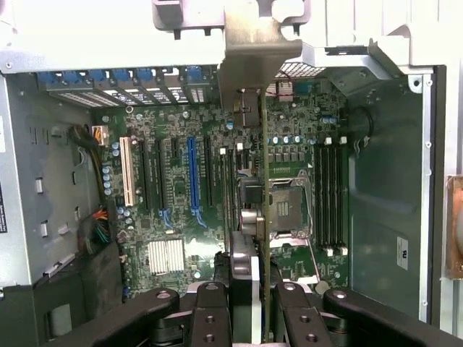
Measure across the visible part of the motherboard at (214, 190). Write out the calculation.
Actual size: about 31.4 cm
Edge pixels: (108, 197), (346, 182)
Apparent size = sqrt((346 - 108)^2 + (197 - 182)^2) = 238 px
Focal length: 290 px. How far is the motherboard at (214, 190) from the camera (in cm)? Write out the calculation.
Depth = focal length * actual size / apparent size = 290 * 31.4 / 238 = 38.3 cm
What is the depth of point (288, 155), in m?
0.372
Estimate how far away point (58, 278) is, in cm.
24.2
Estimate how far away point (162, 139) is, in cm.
36.3
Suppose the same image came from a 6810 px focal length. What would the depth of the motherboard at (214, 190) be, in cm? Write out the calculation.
Depth = focal length * actual size / apparent size = 6810 * 31.4 / 238 = 898.5 cm
